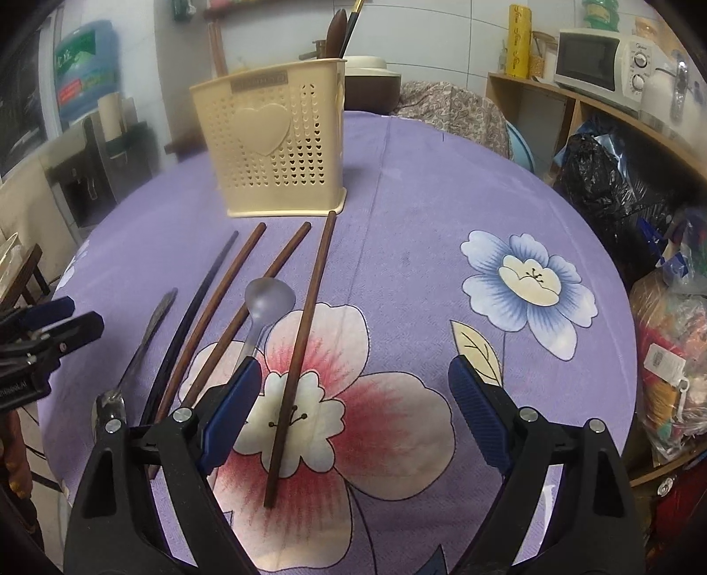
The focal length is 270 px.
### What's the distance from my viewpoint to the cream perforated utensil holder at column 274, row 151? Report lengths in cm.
21.6cm.

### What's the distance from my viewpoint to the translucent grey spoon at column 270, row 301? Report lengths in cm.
18.6cm.

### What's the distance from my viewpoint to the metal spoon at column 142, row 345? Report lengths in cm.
15.9cm.

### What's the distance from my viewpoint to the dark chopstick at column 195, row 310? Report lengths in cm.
18.3cm.

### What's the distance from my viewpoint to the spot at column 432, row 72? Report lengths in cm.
87.5cm.

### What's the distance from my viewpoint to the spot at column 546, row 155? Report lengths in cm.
79.6cm.

